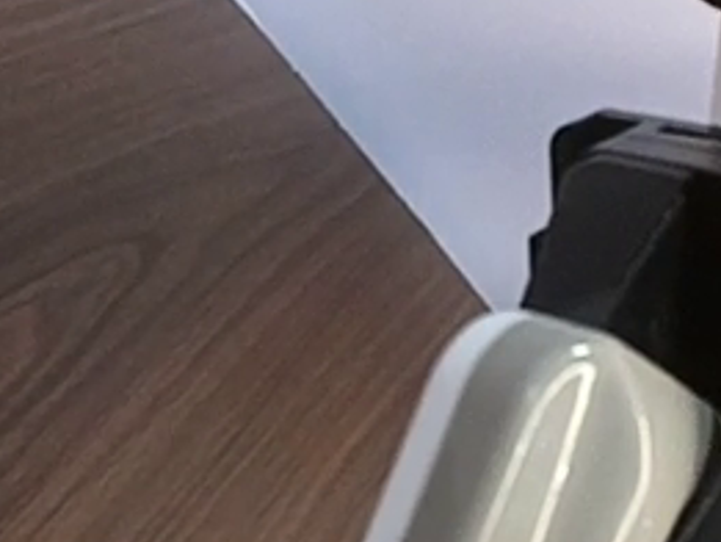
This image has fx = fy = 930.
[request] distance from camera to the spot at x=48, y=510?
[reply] 30.4 cm
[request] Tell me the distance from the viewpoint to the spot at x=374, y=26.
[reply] 67.1 cm
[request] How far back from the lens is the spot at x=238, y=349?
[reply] 43.0 cm
